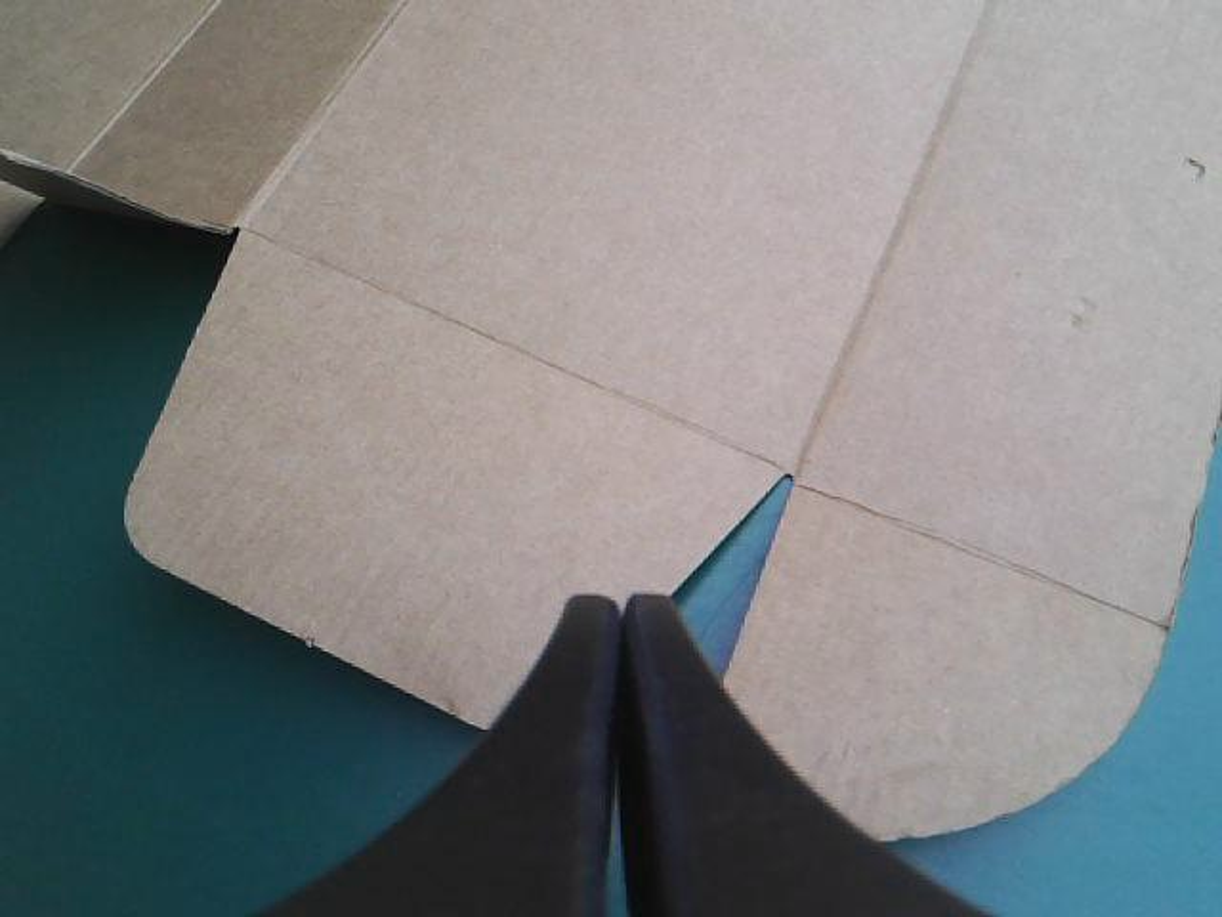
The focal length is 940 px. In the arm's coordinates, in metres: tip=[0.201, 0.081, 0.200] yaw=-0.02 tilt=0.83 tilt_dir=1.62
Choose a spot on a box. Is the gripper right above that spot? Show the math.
Box: pixel (631, 213)
Spot straight below the gripper: (646, 767)
Offset right in the picture: about -0.004 m
Offset up in the picture: about 0.164 m
Picture right, in the arm's axes = (cos(yaw), sin(yaw)) = (cos(-0.02), sin(-0.02)) = (1.000, -0.020)
Picture up, in the arm's axes = (-sin(yaw), cos(yaw)) = (0.020, 1.000)
Move = offset right * picture right + offset up * picture up = -0.004 * (1.000, -0.020) + 0.164 * (0.020, 1.000) = (-0.001, 0.164) m
Goal = tip + move = (0.201, 0.081) + (-0.001, 0.164) = (0.200, 0.245) m
Distance to move = sqrt((-0.001)^2 + 0.164^2) = 0.164 m
Lined up (within 0.02 m)? 0.164 >= 0.02, so no
